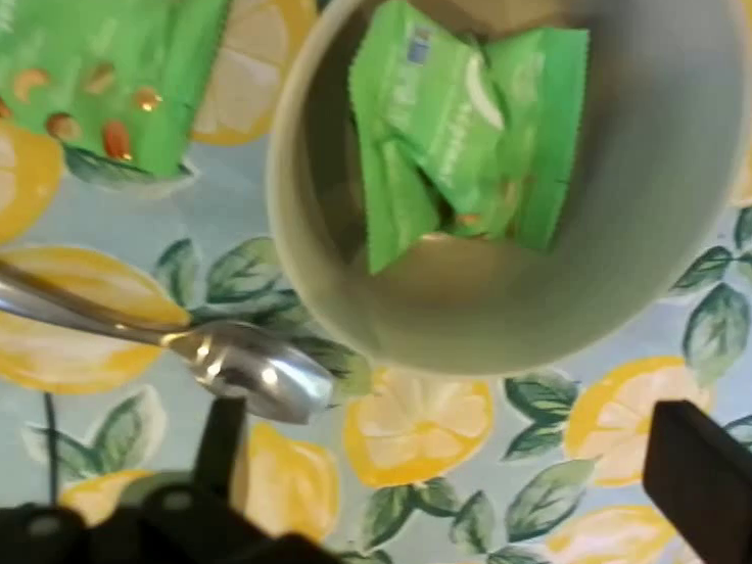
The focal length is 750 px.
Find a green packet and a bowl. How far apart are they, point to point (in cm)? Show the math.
Green packet: pixel (75, 50), depth ≈ 23.2 cm
Bowl: pixel (478, 309), depth ≈ 27.6 cm
Gap in the image plane ≈ 15.6 cm
Depth gap = 27.6 - 23.2 = 4.4 cm
Straight-line distance = √(gap in the image plane² + depth gap²) = √(15.6² + 4.4²) = 16.2 cm
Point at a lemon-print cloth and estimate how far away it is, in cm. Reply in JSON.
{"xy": [460, 479], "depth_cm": 36.6}
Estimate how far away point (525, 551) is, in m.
0.400
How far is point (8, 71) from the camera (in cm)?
23.1
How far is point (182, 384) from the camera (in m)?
0.314
